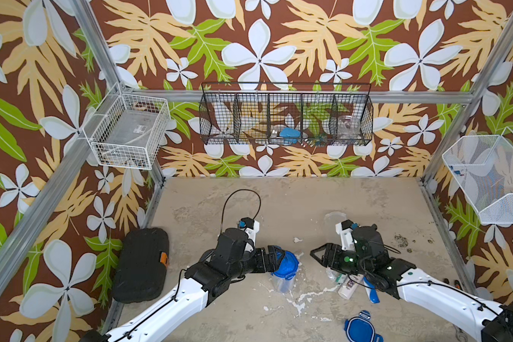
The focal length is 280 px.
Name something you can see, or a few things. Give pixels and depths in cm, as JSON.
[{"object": "white wire basket", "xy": [126, 130], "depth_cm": 86.8}, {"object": "blue item in basket", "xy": [290, 134], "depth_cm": 96.0}, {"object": "black wire basket back", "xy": [250, 113], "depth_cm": 101.6}, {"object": "black tool case", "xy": [142, 264], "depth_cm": 90.0}]
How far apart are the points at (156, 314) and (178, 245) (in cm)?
55.9
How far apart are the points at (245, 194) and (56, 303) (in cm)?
70.3
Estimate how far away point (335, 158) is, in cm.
120.1
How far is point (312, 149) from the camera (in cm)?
116.2
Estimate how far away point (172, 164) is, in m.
1.22
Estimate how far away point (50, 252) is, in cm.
66.6
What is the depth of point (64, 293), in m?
0.71
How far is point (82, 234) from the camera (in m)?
0.78
